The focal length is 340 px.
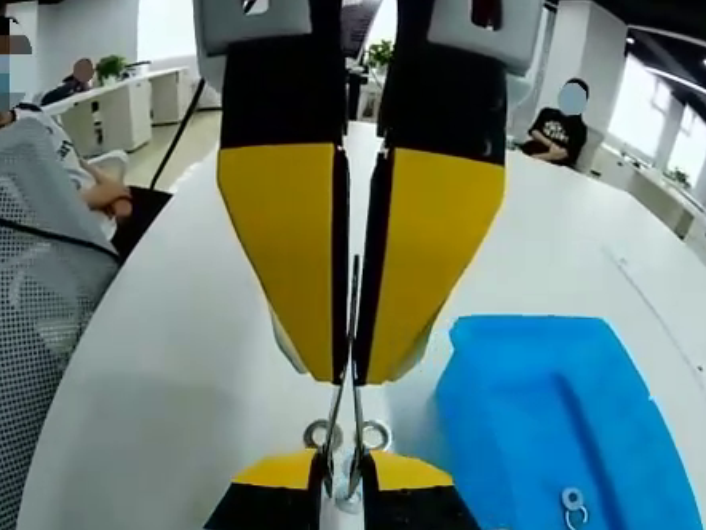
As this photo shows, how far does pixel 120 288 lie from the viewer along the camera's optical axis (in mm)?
215

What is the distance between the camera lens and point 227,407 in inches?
6.15

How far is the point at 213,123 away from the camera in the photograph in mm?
3558

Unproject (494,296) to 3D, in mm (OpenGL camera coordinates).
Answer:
(119, -24, -266)

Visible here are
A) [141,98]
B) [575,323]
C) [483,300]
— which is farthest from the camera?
[141,98]

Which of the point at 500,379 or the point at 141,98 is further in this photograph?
the point at 141,98

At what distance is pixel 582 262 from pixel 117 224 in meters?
0.914

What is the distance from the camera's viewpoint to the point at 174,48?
3.346 meters

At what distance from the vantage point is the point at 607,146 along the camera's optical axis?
105.33 inches

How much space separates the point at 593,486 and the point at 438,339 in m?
0.145

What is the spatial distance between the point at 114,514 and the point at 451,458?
17.1 centimetres

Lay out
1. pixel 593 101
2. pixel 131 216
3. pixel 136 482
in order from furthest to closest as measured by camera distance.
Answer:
pixel 593 101 → pixel 131 216 → pixel 136 482

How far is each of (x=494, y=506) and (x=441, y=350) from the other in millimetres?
118

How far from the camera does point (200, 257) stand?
25.6 centimetres

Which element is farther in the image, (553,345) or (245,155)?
(553,345)

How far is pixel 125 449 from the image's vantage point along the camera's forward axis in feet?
0.401

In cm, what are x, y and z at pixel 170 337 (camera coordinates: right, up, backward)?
(-11.5, -4.3, -18.7)

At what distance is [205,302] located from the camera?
0.216m

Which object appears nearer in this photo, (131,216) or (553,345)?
(553,345)

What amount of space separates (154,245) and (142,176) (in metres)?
2.538

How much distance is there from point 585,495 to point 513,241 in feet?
0.925

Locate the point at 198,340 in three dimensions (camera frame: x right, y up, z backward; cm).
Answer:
(-9.5, -4.5, -18.9)

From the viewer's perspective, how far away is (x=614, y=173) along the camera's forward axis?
2.435 metres
